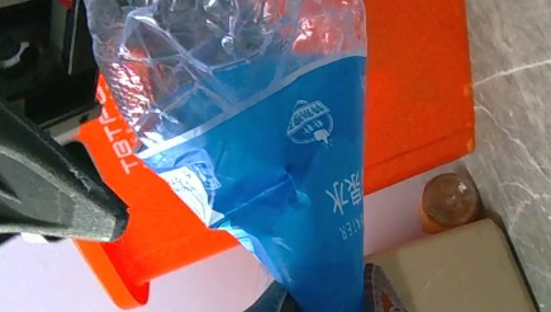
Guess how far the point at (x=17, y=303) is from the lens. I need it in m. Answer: 0.797 m
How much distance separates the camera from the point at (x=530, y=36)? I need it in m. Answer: 0.380 m
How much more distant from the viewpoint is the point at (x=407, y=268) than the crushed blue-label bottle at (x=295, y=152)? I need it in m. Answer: 0.395 m
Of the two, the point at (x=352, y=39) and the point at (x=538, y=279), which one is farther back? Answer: the point at (x=538, y=279)
